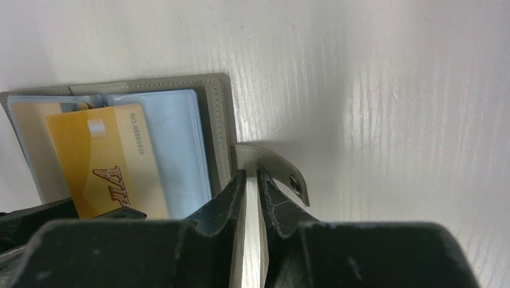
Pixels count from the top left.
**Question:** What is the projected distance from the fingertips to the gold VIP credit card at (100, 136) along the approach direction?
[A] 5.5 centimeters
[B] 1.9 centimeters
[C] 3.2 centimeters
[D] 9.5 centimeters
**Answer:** [B] 1.9 centimeters

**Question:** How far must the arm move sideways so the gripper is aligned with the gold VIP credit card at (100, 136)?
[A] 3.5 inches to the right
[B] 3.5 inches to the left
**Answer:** [B] 3.5 inches to the left

